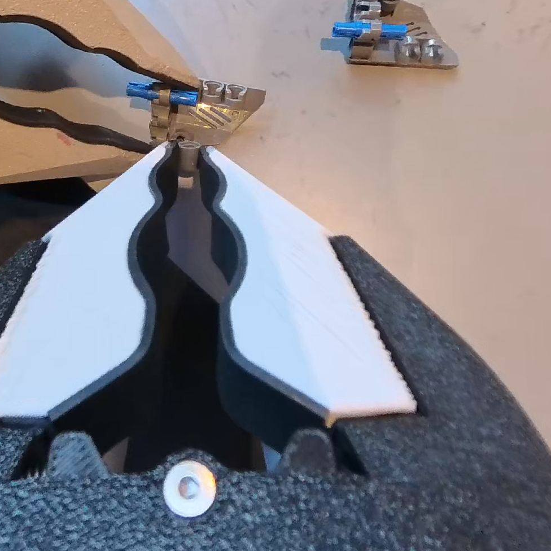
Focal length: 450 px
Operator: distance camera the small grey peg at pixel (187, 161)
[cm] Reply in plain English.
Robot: 13.5 centimetres.
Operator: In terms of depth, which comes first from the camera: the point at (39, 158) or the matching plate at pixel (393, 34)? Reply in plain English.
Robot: Should be the point at (39, 158).
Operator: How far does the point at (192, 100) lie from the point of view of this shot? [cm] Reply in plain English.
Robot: I'd estimate 14.0 centimetres.
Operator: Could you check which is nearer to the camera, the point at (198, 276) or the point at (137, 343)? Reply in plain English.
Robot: The point at (137, 343) is nearer the lens.
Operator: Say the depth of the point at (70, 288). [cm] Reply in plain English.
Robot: Maybe 7.9 centimetres.
